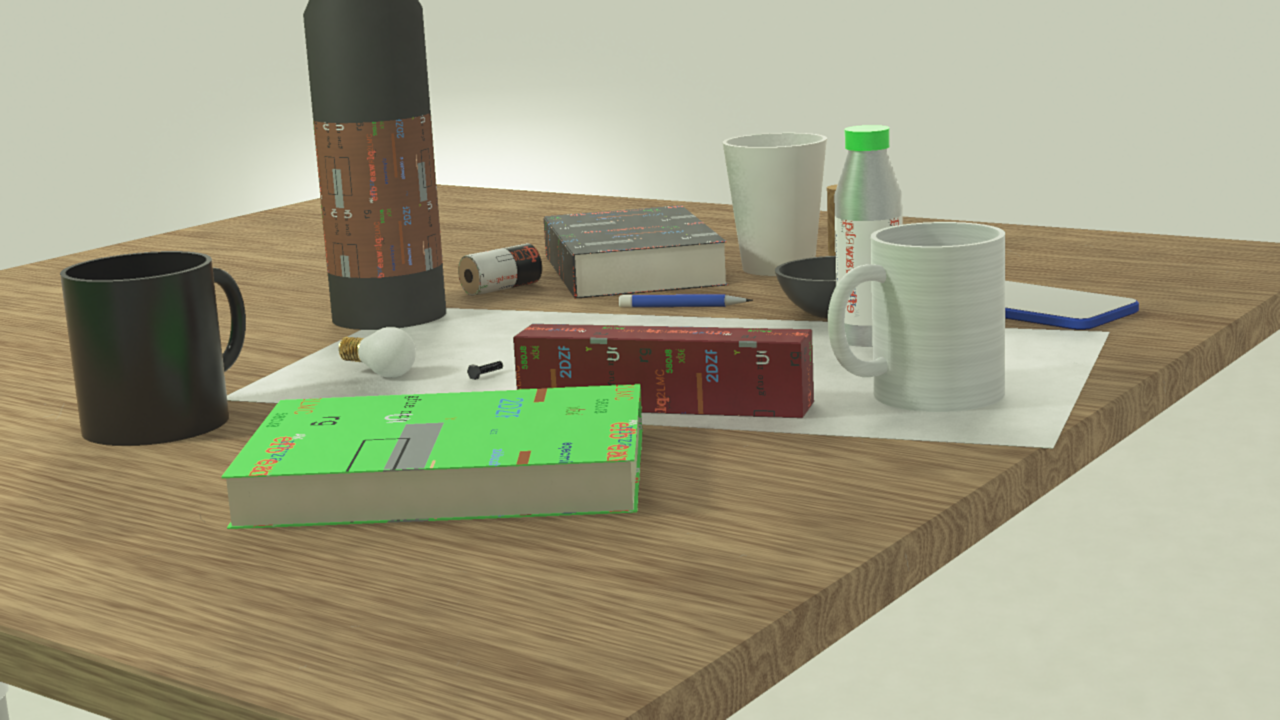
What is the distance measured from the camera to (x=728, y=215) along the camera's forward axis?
1.77 m

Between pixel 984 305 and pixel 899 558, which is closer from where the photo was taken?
pixel 899 558

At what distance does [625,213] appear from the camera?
5.247ft

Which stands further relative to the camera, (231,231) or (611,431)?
(231,231)

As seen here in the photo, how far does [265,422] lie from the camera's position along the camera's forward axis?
1.04m

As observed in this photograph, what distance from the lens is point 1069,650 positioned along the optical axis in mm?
2975

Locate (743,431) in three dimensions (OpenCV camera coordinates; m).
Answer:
(0.061, 0.042, 1.073)

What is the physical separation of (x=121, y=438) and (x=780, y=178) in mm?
584

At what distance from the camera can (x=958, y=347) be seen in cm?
108.0

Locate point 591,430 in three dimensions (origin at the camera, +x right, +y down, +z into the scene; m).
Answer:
(-0.026, 0.038, 0.991)

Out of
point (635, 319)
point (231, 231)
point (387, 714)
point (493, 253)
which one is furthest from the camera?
point (231, 231)

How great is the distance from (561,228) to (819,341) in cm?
34.8

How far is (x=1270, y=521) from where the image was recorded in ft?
11.49

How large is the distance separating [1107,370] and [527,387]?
14.46 inches

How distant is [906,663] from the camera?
2958 millimetres

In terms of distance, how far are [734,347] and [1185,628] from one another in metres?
2.17

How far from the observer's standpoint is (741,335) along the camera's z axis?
1.10 metres
